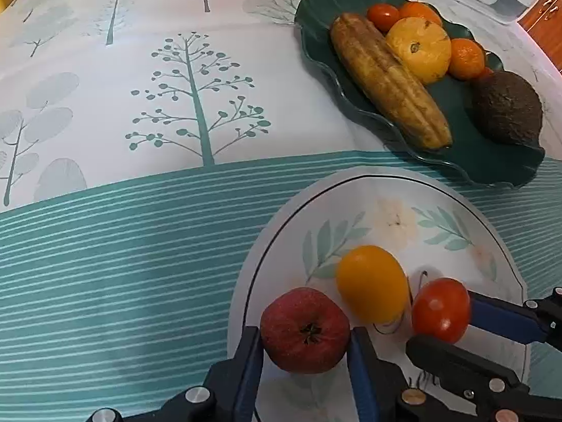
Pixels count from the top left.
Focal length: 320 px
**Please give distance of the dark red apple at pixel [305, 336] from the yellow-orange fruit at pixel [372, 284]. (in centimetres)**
The distance from the dark red apple at pixel [305, 336] to the yellow-orange fruit at pixel [372, 284] is 3.9 centimeters.

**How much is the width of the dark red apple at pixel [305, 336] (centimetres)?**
The dark red apple at pixel [305, 336] is approximately 3.2 centimeters in width.

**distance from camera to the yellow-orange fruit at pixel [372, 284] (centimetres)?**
Relative to the camera, the yellow-orange fruit at pixel [372, 284] sits at a depth of 13.0 centimeters.

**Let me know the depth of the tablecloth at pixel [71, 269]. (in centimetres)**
Along the camera's viewing axis, the tablecloth at pixel [71, 269] is 12.4 centimeters out.

